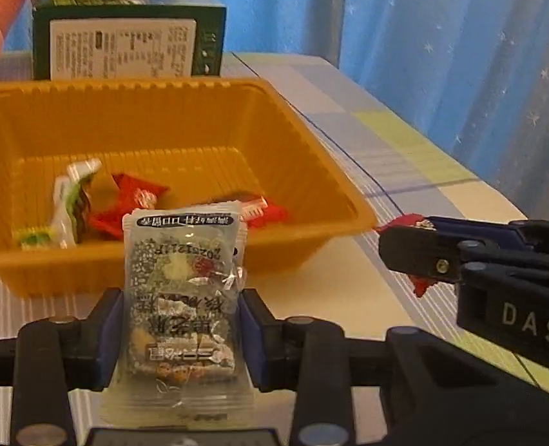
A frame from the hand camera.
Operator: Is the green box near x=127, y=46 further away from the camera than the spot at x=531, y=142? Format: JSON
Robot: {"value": false}
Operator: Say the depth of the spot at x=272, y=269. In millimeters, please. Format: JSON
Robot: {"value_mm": 353}
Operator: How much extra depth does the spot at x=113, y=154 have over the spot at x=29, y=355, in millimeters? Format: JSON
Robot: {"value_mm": 341}
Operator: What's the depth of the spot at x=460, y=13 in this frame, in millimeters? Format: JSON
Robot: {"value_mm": 818}
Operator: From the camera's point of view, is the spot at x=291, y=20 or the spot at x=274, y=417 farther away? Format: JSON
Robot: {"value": "spot at x=291, y=20"}
